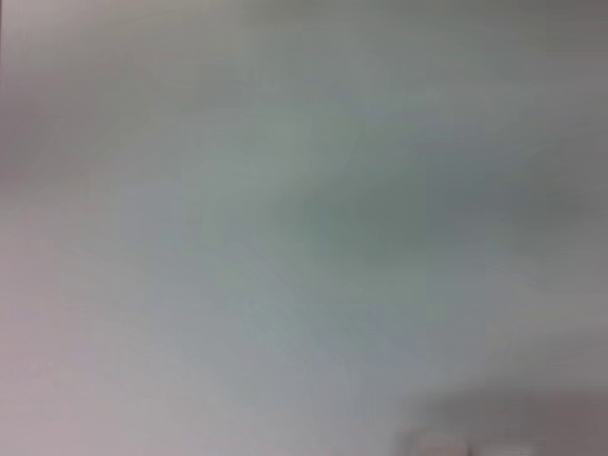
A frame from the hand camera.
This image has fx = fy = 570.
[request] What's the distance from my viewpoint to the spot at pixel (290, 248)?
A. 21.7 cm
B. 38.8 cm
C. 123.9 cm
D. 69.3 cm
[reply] A
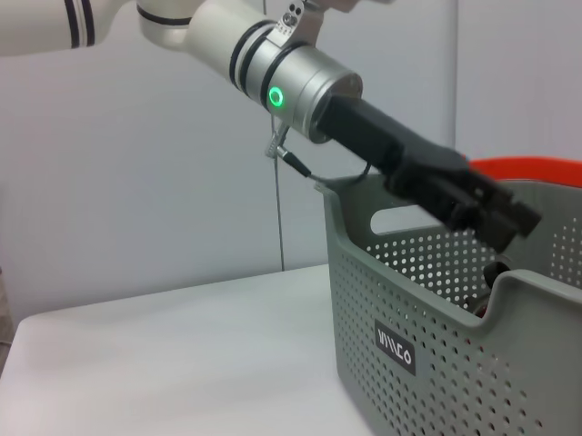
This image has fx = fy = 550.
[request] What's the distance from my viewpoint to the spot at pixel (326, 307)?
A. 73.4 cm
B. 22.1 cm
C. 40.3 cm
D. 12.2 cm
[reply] A
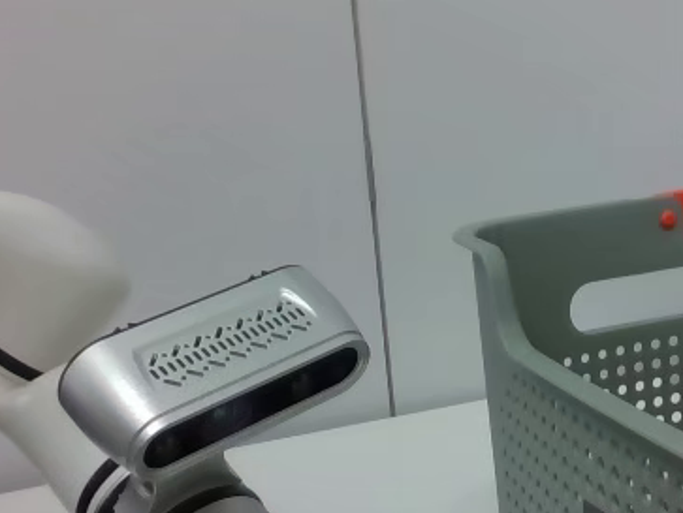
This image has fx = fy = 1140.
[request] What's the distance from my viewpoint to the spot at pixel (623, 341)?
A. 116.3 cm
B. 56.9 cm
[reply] B
